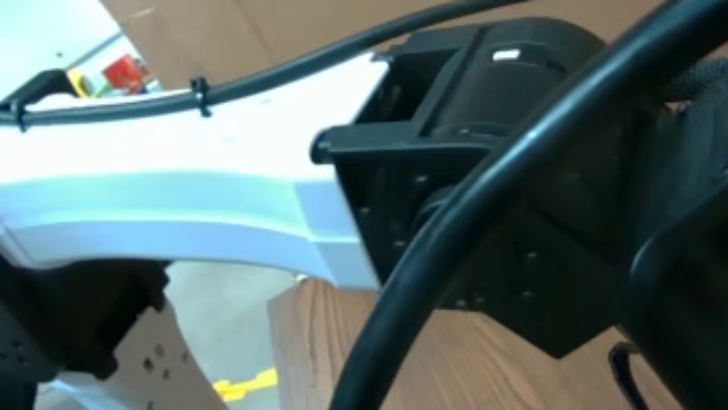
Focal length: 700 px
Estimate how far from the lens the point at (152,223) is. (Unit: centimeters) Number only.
25.2
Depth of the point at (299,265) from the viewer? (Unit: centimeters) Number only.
22.8
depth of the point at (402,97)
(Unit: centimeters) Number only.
21.6
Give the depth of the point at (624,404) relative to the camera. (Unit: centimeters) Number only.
59.8
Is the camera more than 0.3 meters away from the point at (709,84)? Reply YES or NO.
NO
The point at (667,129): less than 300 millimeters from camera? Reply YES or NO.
YES
